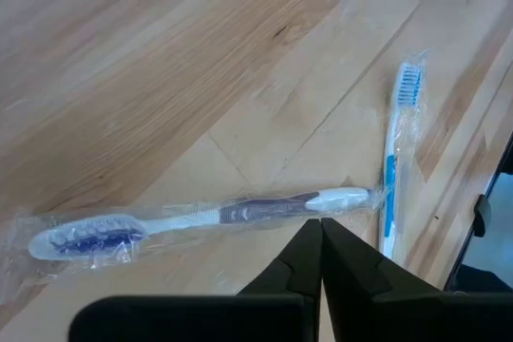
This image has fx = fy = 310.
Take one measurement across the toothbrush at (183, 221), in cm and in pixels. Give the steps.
True size ≈ 17.5 cm
Edges: (27, 248), (369, 191)
Size in the image = √((369 - 27)² + (248 - 191)²) = 347 px
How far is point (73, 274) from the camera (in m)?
0.11
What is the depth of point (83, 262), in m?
0.11
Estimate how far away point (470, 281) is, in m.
0.38
